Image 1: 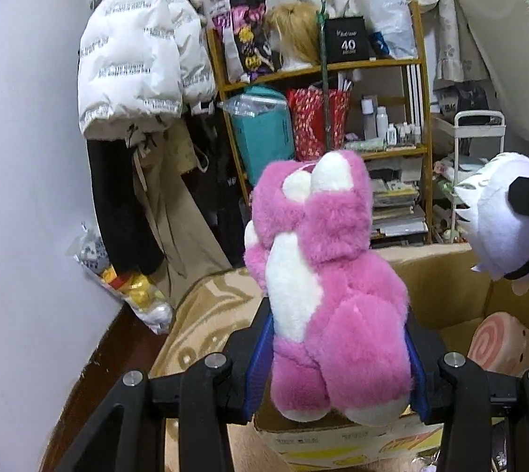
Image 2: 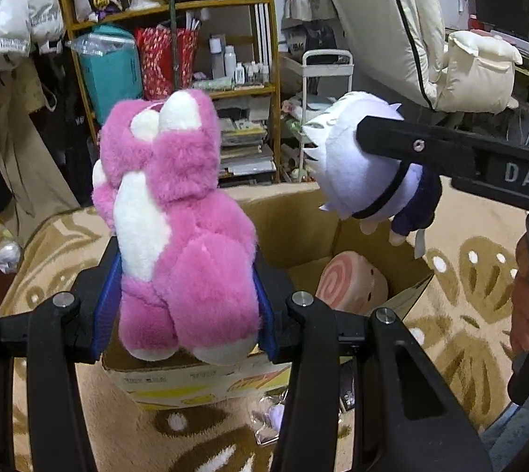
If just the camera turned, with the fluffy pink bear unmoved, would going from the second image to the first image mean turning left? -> yes
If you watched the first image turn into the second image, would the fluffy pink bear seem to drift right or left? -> left
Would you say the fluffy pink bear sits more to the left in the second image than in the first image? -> yes
